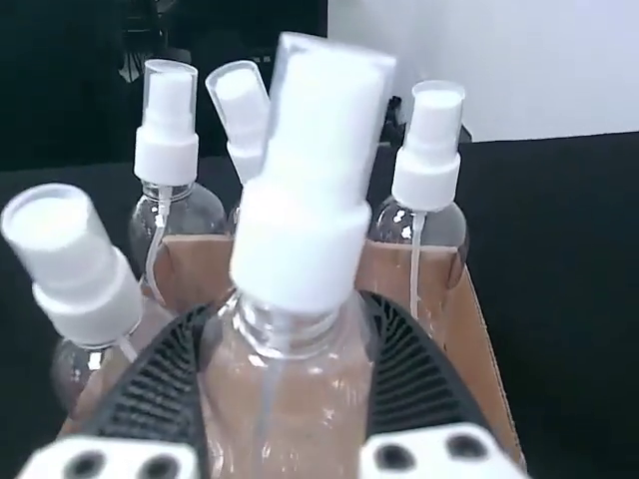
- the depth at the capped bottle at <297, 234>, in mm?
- 79 mm
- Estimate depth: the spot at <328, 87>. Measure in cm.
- 7.2 cm
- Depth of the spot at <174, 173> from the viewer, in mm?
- 178 mm
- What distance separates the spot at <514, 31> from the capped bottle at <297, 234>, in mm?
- 786 mm
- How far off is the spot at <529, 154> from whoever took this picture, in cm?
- 37.3 cm
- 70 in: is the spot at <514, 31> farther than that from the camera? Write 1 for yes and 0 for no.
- 0
